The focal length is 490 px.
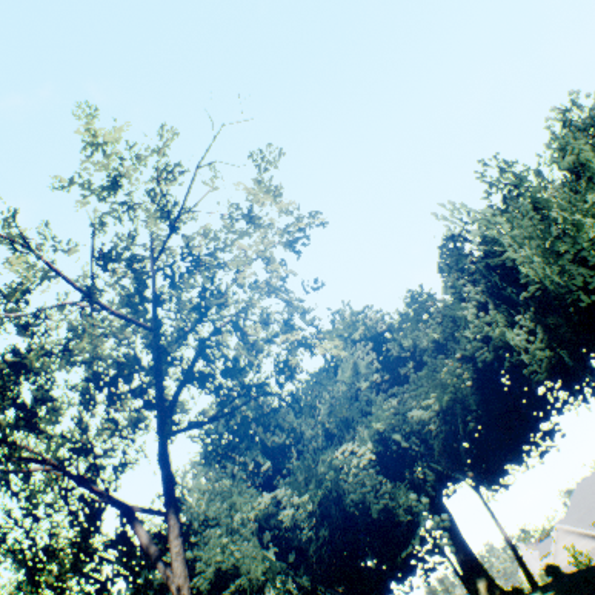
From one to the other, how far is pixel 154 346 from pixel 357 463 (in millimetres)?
19362

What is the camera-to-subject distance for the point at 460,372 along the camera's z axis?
3812 centimetres

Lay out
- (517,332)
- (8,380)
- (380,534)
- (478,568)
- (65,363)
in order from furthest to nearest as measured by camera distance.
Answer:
(478,568) → (380,534) → (517,332) → (65,363) → (8,380)

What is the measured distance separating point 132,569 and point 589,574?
1485 inches

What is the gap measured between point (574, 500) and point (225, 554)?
65300 millimetres

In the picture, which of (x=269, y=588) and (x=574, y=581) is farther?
(x=574, y=581)

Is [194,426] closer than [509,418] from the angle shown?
Yes

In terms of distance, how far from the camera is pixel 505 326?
3014cm

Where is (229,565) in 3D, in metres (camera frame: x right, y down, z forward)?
(-4.08, 16.45, 31.78)

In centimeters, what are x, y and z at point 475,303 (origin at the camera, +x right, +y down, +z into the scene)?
(1127, 35, 3052)

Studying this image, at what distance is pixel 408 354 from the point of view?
4684 centimetres

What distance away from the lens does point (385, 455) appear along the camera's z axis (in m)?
37.5

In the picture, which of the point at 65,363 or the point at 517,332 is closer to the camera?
the point at 65,363

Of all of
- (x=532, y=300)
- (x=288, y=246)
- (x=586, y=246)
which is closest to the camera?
(x=288, y=246)

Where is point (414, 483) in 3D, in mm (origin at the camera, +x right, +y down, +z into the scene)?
(9870, 15454, 41798)

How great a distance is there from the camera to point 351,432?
3652 centimetres

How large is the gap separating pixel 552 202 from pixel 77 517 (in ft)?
110

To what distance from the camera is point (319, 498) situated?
30.6 metres

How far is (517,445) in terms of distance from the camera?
4221cm

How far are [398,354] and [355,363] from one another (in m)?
7.24

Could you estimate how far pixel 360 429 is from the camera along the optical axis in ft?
120

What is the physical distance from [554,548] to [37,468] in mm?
68401

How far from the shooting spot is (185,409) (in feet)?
70.9
